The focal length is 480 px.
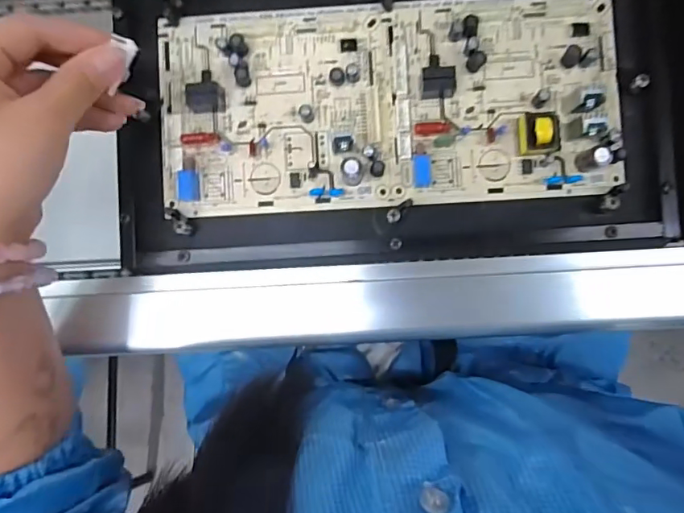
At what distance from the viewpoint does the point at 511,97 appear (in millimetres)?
300

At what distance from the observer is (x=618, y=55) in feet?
0.967

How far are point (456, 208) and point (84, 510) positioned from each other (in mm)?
274

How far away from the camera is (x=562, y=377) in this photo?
0.447 meters

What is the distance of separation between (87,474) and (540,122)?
1.075 ft

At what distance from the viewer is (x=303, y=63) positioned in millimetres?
309

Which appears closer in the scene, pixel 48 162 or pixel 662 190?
pixel 48 162

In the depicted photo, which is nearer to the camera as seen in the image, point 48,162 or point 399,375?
point 48,162

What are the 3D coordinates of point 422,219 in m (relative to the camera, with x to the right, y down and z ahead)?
(0.051, -0.024, 0.303)

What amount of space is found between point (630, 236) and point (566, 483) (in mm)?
163

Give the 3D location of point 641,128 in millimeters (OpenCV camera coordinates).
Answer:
(187, -80, 294)

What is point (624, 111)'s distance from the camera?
0.975ft

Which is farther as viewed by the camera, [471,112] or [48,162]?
[471,112]

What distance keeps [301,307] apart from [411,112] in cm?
34.8

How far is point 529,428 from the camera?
23.8 cm

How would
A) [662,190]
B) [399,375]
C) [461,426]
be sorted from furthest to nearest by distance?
[399,375] → [662,190] → [461,426]

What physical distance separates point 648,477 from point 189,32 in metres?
0.357

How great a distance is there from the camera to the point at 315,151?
12.05 inches

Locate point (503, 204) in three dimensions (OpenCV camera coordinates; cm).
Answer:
(10.2, -3.3, 30.0)

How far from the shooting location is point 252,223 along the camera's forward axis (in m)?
0.308

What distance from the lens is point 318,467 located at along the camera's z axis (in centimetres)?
21.7

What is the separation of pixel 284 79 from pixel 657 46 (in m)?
0.233

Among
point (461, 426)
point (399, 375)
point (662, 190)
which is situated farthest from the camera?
point (399, 375)
